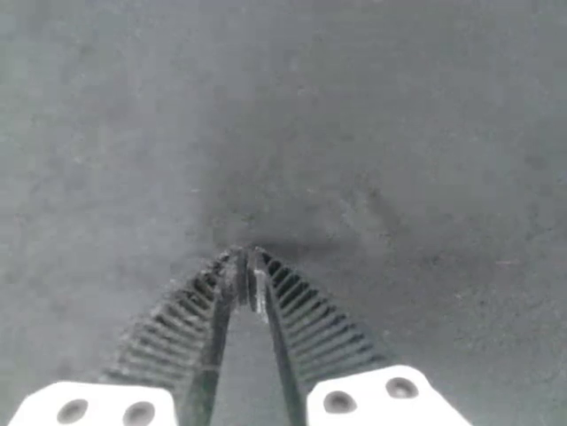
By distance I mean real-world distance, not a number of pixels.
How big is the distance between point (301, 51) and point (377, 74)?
0.02 meters

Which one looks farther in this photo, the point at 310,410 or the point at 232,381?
the point at 232,381

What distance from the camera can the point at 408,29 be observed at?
0.12m

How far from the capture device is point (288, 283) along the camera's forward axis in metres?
0.11

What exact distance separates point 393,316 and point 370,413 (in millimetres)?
68

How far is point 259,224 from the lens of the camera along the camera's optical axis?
5.00 inches

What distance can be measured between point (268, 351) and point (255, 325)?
0.035ft

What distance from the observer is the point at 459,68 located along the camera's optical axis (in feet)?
0.39

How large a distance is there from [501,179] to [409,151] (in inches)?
1.21

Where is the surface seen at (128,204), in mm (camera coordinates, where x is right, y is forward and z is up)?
(-46, 124, 1)

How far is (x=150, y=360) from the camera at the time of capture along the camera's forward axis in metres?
0.08

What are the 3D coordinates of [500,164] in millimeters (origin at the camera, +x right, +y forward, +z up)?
(69, 125, 13)

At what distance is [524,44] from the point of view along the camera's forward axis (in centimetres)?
11.7

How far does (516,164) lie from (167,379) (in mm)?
116

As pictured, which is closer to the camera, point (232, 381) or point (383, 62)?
point (383, 62)

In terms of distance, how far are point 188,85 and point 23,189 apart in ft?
0.19

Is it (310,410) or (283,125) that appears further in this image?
(283,125)

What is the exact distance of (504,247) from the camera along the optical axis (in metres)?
0.13

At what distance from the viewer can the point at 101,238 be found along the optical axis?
0.415 feet

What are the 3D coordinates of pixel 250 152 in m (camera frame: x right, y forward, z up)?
(-0.009, 0.122, 0.017)

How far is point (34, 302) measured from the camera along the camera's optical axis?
130 millimetres

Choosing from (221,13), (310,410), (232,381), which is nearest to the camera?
(310,410)

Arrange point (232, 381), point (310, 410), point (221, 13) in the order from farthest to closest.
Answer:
point (232, 381)
point (221, 13)
point (310, 410)
